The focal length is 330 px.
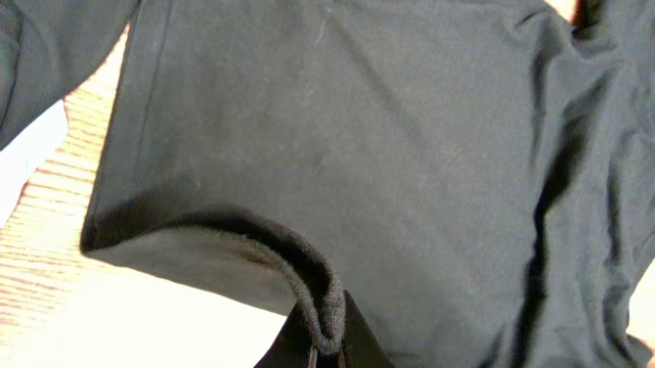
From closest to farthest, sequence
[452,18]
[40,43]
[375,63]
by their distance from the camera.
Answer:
[40,43], [375,63], [452,18]

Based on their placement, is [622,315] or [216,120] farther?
[622,315]

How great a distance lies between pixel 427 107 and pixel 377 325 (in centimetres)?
18.9

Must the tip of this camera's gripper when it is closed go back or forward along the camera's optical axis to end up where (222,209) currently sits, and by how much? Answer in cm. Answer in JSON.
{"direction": "forward", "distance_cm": 13.1}

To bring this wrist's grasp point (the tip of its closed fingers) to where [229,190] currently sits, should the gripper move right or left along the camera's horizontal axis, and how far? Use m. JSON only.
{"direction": "left", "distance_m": 0.067}

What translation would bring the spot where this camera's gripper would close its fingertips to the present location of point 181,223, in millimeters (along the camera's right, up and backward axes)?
(-95, 9, -121)

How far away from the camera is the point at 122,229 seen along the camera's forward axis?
0.677 feet

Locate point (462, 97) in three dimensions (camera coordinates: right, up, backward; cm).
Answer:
(11.8, 7.8, -29.3)

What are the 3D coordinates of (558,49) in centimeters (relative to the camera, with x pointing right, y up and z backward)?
(22.4, 13.2, -32.0)

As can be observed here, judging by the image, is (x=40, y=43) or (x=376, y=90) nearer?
(x=40, y=43)

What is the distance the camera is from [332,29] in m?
0.247

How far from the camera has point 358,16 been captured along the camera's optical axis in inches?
10.02

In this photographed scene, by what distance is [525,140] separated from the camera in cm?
32.2

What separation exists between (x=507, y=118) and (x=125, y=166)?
0.318 meters

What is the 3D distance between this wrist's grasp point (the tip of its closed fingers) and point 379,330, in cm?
21.2

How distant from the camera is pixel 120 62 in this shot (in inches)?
7.92

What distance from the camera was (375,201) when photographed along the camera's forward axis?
0.267 meters

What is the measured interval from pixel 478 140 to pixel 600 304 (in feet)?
0.820

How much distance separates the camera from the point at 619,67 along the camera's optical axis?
0.347 m

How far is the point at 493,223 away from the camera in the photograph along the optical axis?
0.315 metres

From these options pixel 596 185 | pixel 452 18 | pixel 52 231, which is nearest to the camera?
pixel 52 231

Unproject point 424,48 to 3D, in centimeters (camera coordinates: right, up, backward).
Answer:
(8.0, 11.4, -27.7)

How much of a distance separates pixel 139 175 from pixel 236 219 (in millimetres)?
66

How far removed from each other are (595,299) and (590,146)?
17.0 centimetres

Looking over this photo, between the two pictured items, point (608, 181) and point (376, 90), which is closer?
point (376, 90)

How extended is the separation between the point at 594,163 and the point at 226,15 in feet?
1.219

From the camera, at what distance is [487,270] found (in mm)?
318
